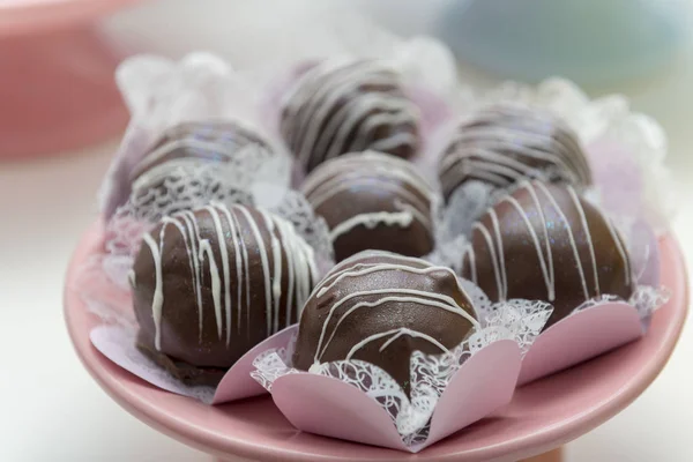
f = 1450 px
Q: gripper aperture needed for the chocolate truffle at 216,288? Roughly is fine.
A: ~4 cm
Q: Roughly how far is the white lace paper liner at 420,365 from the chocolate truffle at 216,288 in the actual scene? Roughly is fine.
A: ~5 cm
